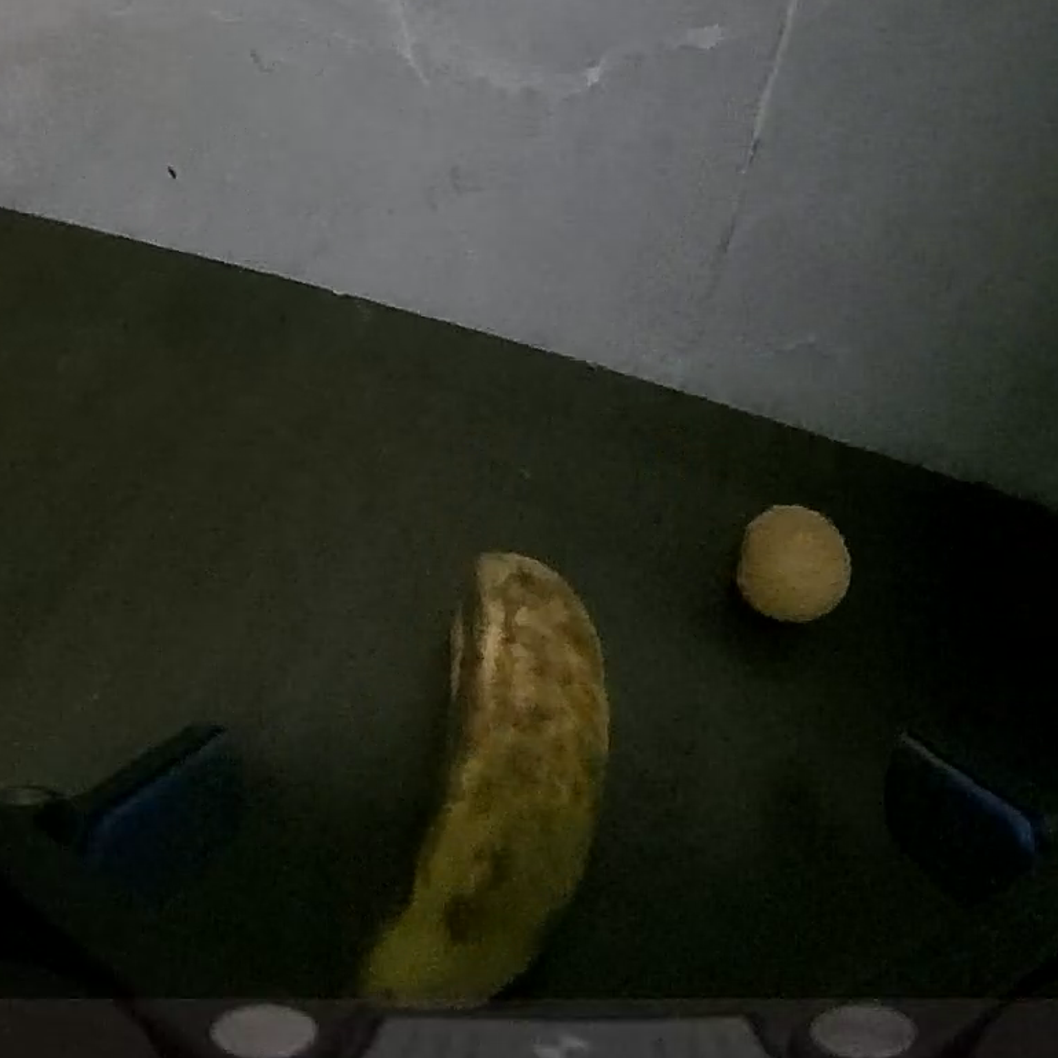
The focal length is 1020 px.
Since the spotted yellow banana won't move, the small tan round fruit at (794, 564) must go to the left in the image to meet it.
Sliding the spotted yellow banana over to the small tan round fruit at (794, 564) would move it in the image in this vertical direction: up.
